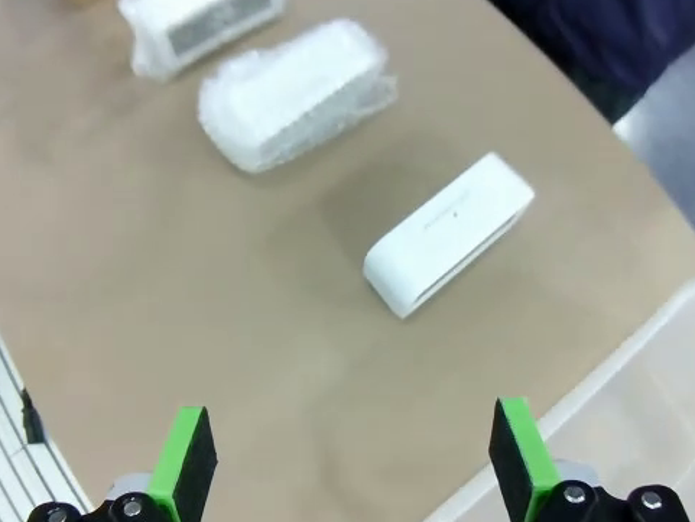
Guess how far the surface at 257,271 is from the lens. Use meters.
0.430m

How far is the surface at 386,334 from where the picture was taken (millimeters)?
418mm

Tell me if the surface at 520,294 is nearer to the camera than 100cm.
yep

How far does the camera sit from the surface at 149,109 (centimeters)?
47.1cm

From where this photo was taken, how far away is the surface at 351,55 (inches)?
15.7in

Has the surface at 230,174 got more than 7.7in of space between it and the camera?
yep

